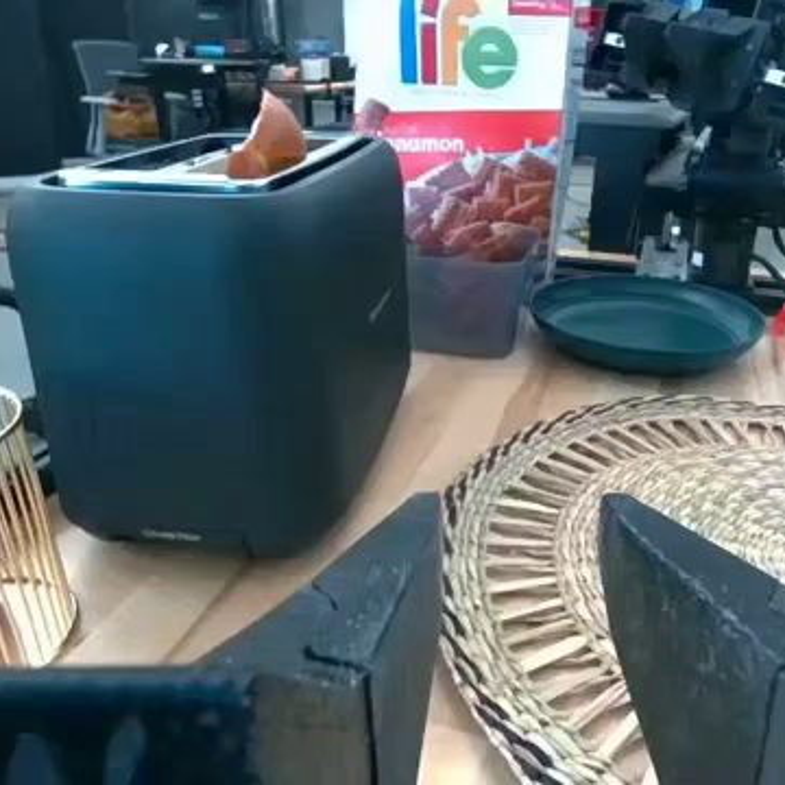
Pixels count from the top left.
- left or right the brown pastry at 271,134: Left.
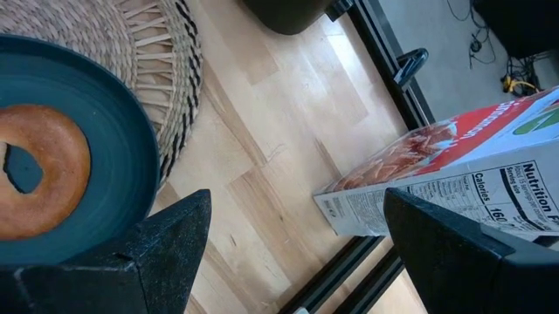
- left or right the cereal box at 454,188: Right.
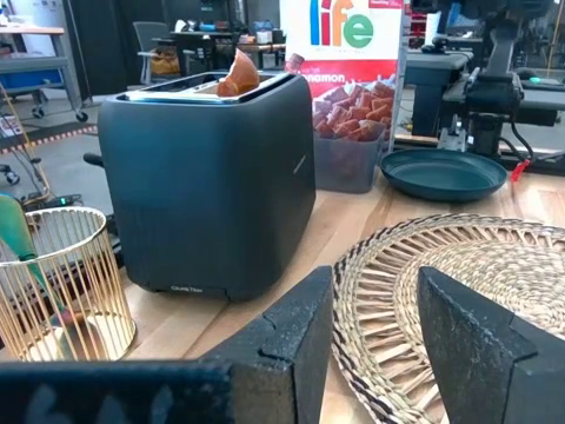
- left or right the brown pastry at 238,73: Left.
